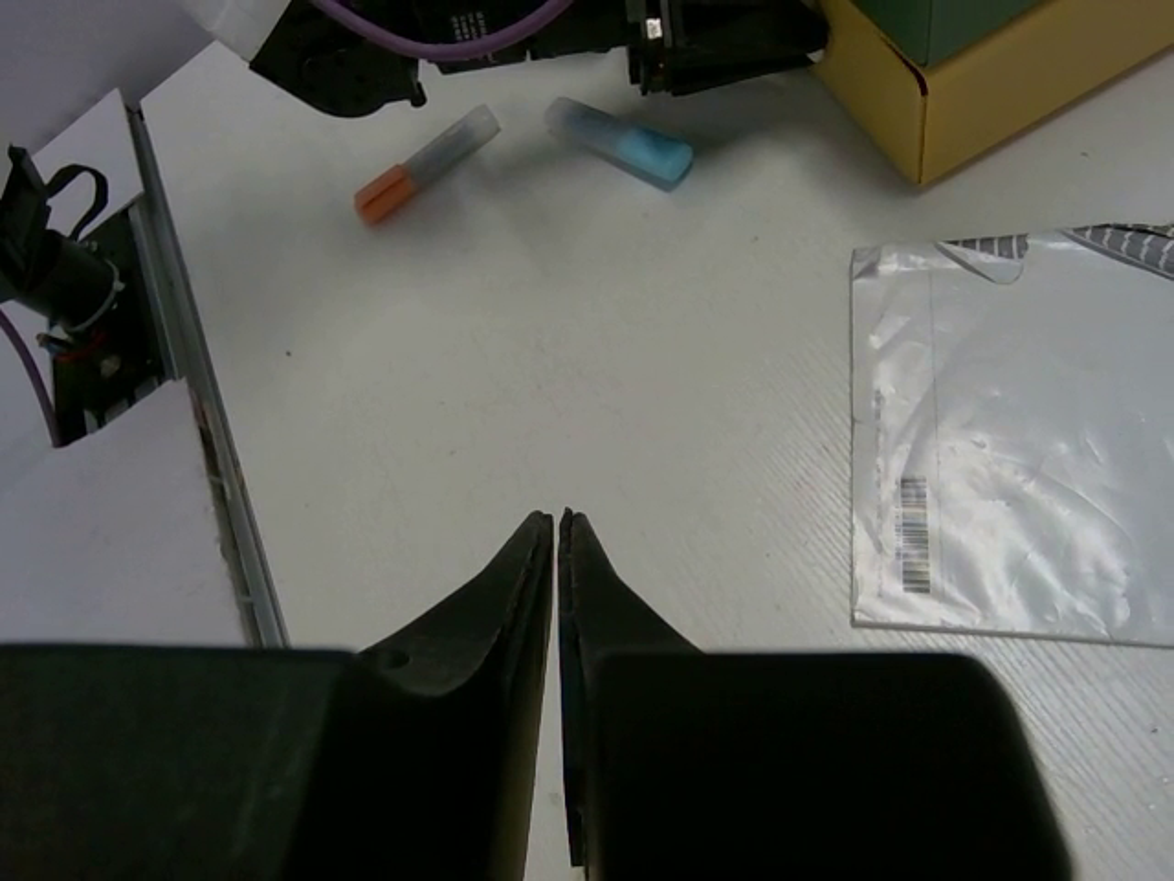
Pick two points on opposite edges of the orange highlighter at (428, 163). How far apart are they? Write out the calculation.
True size ~ 11.7 cm
Edge pixels: (358, 214), (494, 117)
Size in the image = sqrt((494 - 358)**2 + (214 - 117)**2) = 167 px
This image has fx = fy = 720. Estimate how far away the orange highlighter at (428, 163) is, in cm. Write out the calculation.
Distance from the camera = focal length * true size / size in the image = 720 * 11.7 / 167 = 50.4 cm
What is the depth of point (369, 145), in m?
0.552
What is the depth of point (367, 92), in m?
0.389
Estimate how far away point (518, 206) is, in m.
0.469
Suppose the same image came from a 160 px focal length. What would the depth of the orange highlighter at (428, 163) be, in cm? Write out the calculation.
Distance from the camera = focal length * true size / size in the image = 160 * 11.7 / 167 = 11.2 cm
